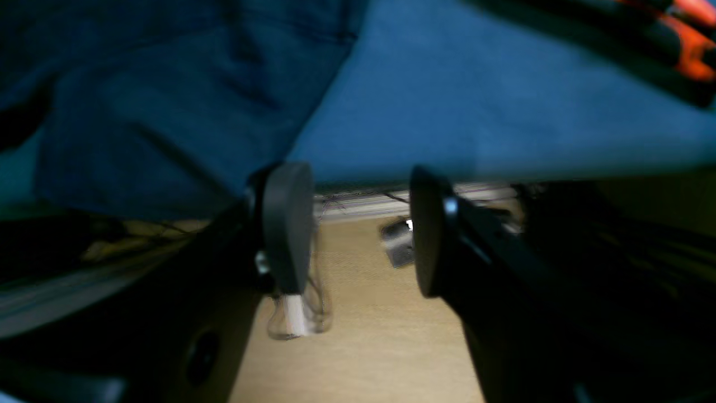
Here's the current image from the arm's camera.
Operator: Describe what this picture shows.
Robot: Two dark gripper fingers hover by the edge of a blue surface with dark blue fabric lying on it, above a pale floor with cables.
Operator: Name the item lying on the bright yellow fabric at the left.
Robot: The fabric is dark blue, not yellow.
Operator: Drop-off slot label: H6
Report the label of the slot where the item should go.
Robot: H6
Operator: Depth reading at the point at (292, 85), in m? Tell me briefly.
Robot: I'd estimate 0.214 m.
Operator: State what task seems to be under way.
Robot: Possibly handling or folding cloth
